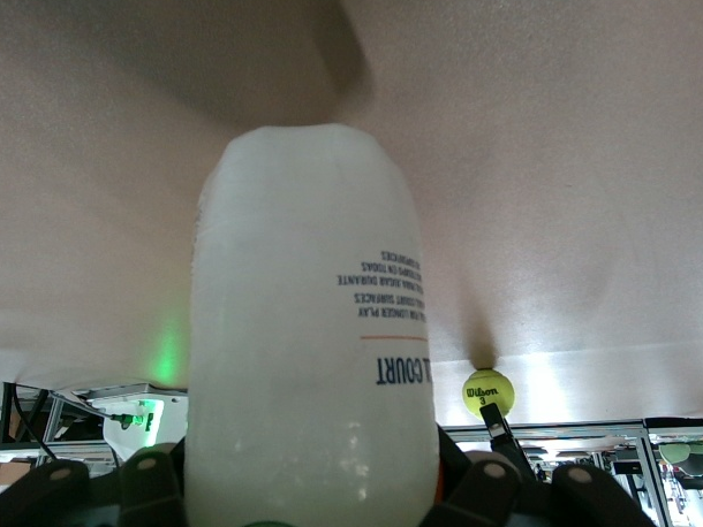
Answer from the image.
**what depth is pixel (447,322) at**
0.417m

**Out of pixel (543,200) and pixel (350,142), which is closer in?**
pixel (350,142)

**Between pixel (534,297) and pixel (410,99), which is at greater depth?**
pixel (534,297)

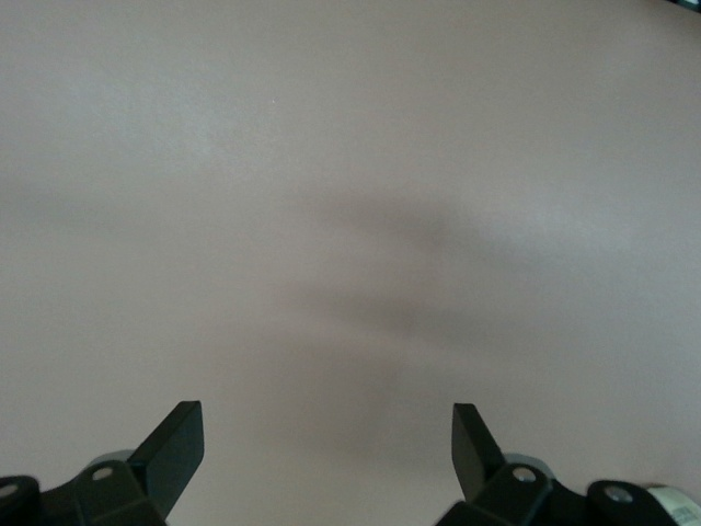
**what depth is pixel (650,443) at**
0.531m

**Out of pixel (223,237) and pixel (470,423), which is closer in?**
pixel (470,423)

